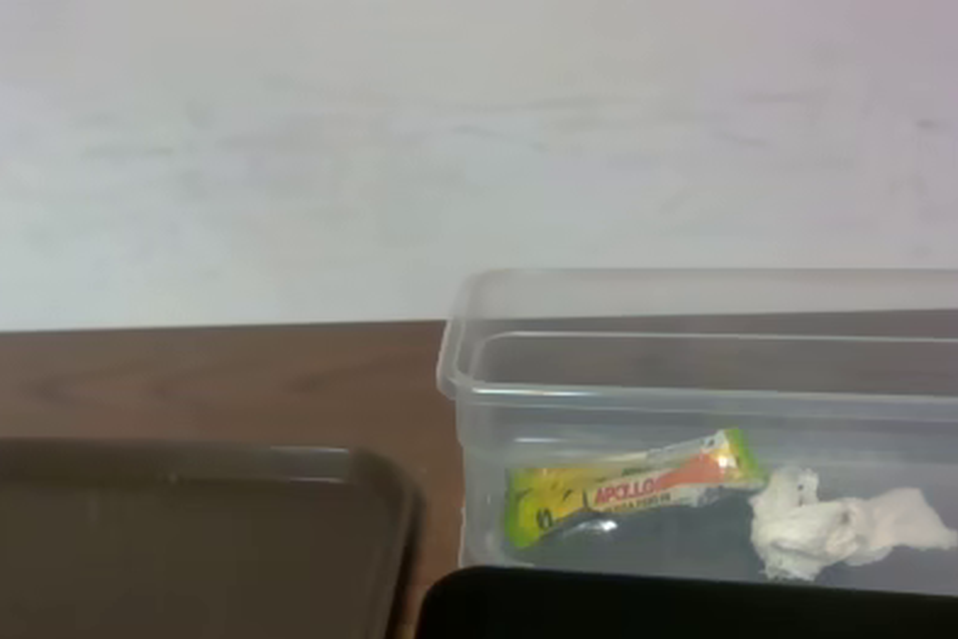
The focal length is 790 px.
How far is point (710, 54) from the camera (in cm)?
50.1
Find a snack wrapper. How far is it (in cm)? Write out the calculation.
Location: (683, 474)
Edge pixels: (505, 511), (749, 451)
Span in pixels = sqrt((749 - 505)**2 + (511 - 451)**2) = 251 px
True span ~ 11.1 cm
Distance from the camera = focal length * true span / span in pixels = 790 * 11.1 / 251 = 34.9 cm
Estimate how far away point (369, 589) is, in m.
0.358
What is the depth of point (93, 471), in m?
0.459
